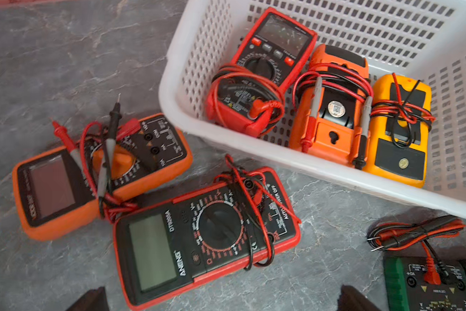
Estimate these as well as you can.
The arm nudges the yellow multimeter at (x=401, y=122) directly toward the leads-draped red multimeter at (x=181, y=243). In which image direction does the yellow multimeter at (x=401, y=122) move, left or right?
Left
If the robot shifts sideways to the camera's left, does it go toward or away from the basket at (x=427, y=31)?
Away from
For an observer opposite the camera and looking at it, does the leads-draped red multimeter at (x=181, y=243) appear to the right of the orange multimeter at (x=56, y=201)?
No
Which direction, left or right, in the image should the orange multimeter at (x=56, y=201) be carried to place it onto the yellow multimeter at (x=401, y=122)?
Right
